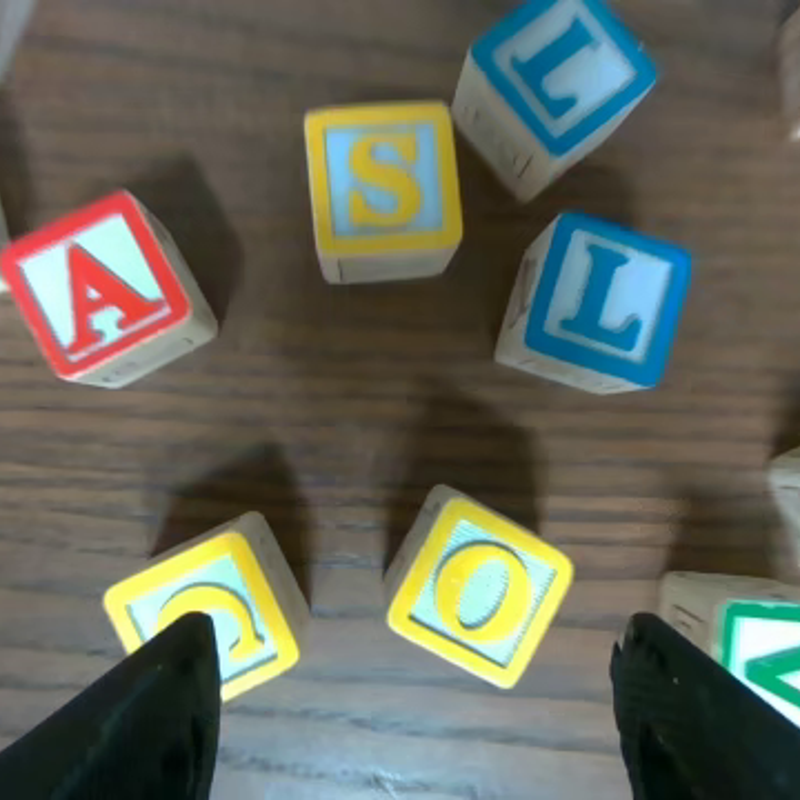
In this camera frame, is the red-framed cube at pixel (118, 314) above or below where the gripper is pointing, i.e. should it move up or down?
Answer:
up
How far must the arm move sideways so the gripper is aligned with the red-framed cube at pixel (118, 314) in inches?
Answer:
left by 2.2 inches
which way to nudge the arm for the yellow block at pixel (478, 576), left or right
Answer:
right
